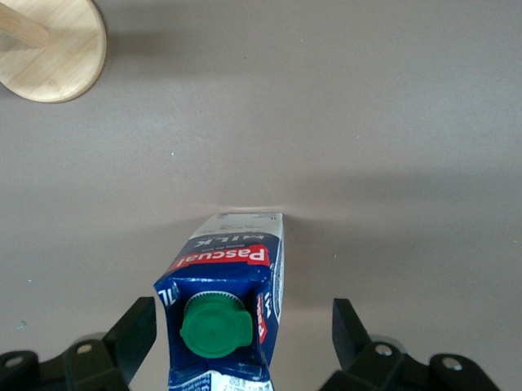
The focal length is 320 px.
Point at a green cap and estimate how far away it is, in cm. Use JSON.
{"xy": [216, 327], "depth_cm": 15.4}
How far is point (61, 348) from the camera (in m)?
0.378
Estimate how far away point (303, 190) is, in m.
0.341
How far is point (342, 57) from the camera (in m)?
0.320
